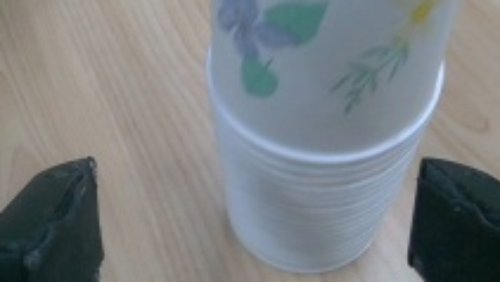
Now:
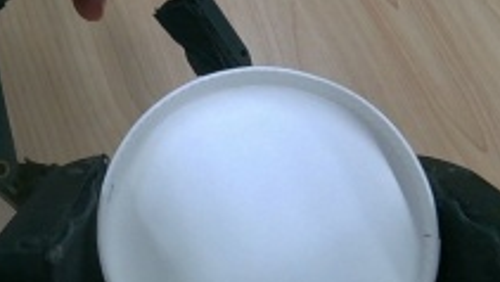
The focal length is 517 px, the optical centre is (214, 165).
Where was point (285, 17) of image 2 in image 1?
out of view
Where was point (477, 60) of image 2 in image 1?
out of view
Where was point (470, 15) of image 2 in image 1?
out of view
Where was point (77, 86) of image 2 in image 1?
[153, 46]
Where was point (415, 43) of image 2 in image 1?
out of view
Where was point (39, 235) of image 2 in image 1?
on the gripper
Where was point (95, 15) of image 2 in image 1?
moved
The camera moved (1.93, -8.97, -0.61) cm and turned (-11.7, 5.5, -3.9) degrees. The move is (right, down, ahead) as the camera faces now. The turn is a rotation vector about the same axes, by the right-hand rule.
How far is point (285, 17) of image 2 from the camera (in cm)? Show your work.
Match in image 1: out of view, so can't triangulate
Estimated depth ≈ 30.2 cm
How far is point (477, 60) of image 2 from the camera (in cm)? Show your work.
Match in image 1: out of view, so can't triangulate
Estimated depth ≈ 29.7 cm
